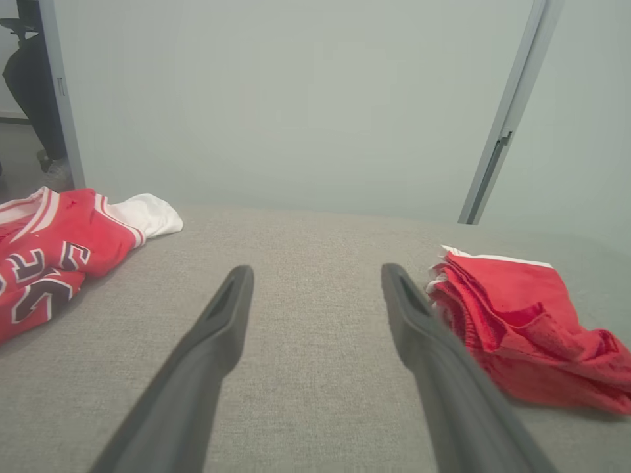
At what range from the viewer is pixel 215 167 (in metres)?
0.76

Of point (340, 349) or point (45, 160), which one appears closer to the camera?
point (340, 349)

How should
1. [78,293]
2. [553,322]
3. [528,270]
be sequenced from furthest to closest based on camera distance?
[528,270] > [78,293] > [553,322]

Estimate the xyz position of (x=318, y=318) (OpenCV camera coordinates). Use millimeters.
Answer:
(3, 71, 281)

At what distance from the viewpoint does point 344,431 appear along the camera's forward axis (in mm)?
200

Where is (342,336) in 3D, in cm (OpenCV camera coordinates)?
(2.2, 8.3, 26.5)

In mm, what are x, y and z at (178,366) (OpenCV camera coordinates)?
(-29, 28, 68)

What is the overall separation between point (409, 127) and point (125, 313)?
69.5 cm

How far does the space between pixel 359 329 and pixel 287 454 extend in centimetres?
11.6

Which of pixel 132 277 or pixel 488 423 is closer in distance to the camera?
pixel 488 423

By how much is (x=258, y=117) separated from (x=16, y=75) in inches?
46.30

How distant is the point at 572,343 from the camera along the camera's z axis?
0.19 metres

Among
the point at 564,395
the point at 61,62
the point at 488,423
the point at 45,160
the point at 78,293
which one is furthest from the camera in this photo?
the point at 45,160

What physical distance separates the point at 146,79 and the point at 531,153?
0.91m

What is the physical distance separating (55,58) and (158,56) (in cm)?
19.8

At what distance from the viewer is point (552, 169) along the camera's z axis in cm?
83.7

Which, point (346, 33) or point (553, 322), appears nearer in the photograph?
point (553, 322)

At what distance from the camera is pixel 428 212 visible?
861 millimetres

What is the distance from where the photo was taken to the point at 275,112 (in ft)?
2.35

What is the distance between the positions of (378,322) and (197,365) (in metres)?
0.23

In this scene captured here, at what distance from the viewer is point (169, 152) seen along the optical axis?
2.405 feet

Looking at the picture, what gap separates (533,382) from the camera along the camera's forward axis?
0.700ft

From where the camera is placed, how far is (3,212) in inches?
13.17
